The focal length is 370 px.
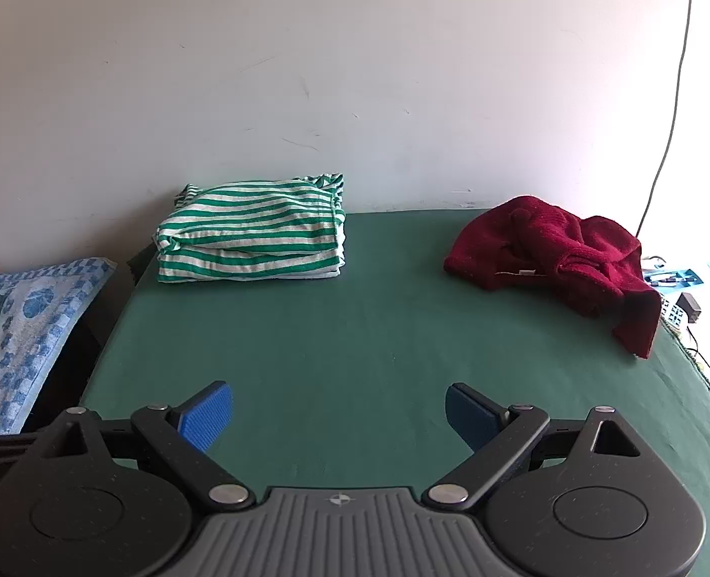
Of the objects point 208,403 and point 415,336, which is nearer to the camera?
point 208,403

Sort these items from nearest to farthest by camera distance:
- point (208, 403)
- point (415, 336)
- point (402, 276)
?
point (208, 403) → point (415, 336) → point (402, 276)

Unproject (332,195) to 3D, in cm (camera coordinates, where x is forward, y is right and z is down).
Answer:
(53.5, -3.3, -13.6)

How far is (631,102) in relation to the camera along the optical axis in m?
0.554

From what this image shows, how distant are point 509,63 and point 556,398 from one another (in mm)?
540

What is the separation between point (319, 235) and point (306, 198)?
77mm

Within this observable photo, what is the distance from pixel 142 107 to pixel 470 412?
2.106ft

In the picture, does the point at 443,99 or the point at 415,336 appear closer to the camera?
the point at 415,336

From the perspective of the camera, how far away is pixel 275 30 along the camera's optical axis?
1.510 feet

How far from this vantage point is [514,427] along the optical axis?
0.082m

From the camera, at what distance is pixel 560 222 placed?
521mm

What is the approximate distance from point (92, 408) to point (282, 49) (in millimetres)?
553

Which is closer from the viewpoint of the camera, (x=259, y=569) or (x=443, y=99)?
(x=259, y=569)

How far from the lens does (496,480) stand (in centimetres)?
6.2

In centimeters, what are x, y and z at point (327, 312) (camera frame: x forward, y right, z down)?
(44.6, -3.3, 2.9)

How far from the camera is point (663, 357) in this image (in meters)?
0.367

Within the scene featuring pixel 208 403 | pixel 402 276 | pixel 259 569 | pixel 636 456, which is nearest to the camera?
pixel 259 569

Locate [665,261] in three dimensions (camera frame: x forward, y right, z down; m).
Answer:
(0.792, 0.892, -0.086)

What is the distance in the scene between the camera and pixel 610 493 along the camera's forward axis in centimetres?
5.0

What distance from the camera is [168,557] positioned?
1.53 inches

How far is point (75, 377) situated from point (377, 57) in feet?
2.547

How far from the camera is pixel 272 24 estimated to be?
0.453 m

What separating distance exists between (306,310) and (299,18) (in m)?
0.440
